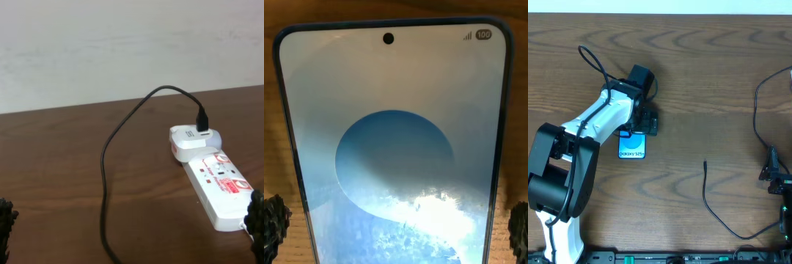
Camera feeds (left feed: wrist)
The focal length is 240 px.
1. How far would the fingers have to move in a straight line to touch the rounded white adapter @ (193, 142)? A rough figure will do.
Roughly 26cm.
